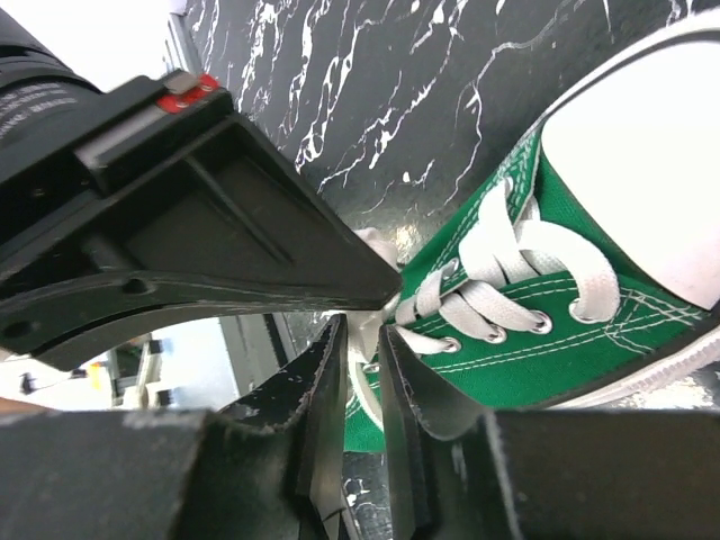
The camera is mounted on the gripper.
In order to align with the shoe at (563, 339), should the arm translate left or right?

Right.

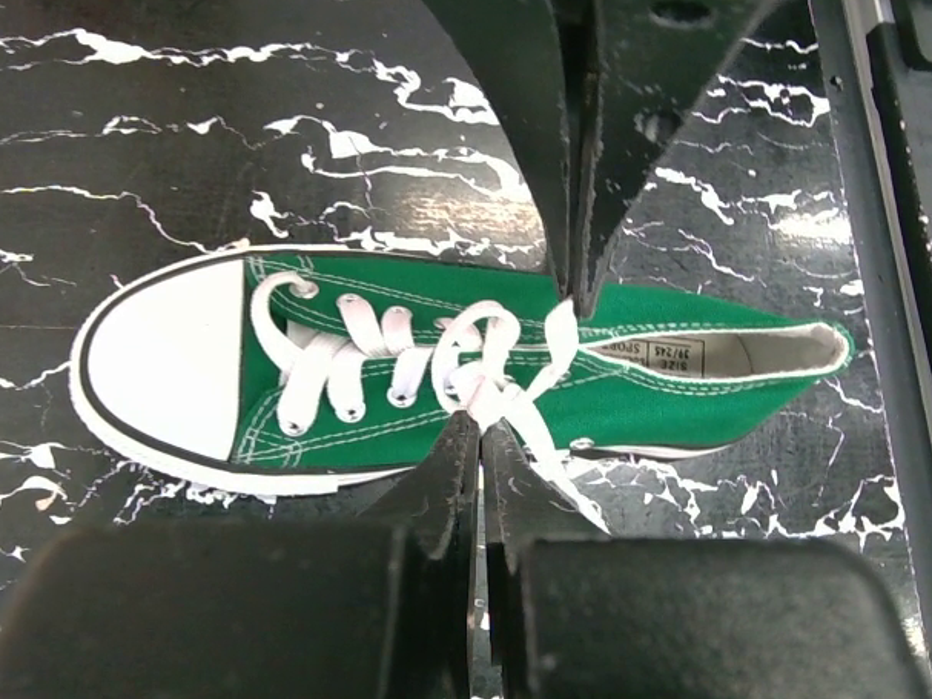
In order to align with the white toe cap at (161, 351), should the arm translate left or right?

Left.

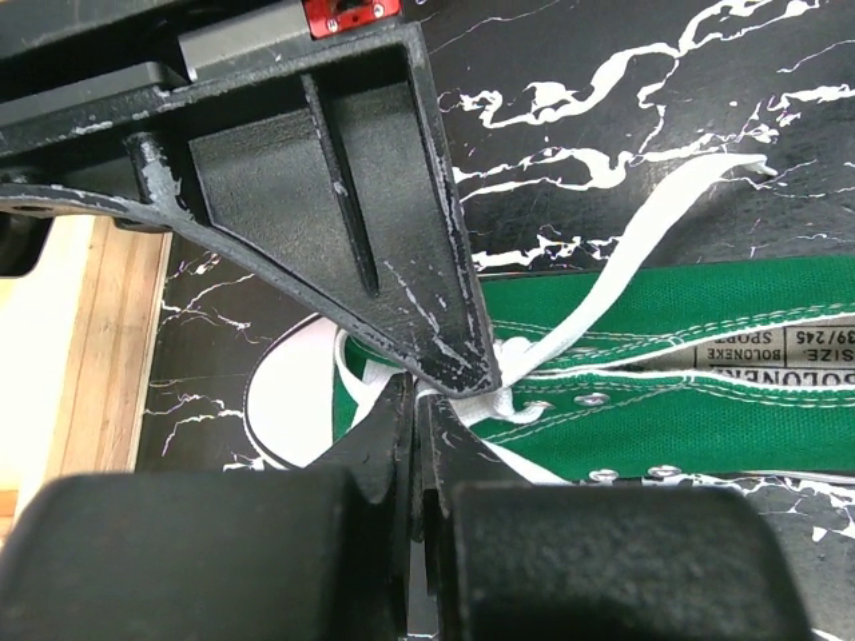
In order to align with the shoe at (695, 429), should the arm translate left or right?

Right.

